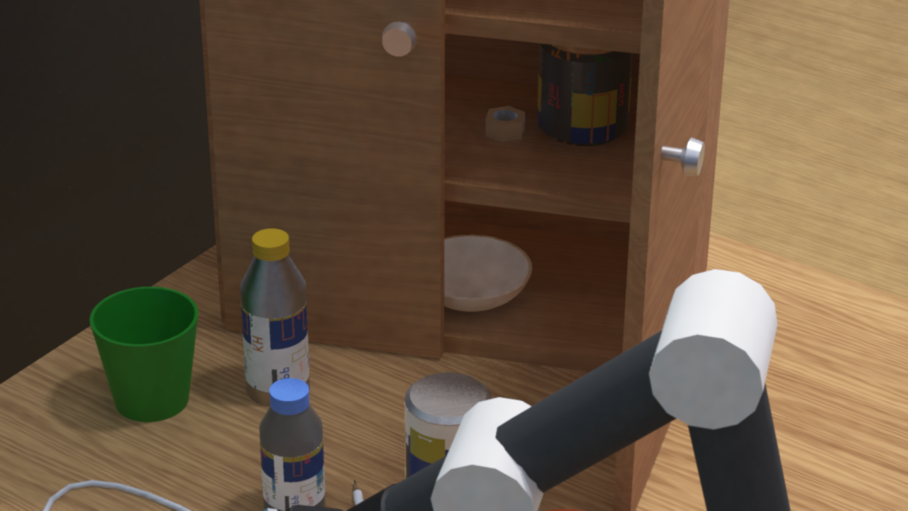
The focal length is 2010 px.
The depth of the nut @ (505, 123) is six feet.
Looking through the camera, the bottle @ (291, 448) is about five feet away.
The bowl @ (482, 272) sits six feet from the camera.
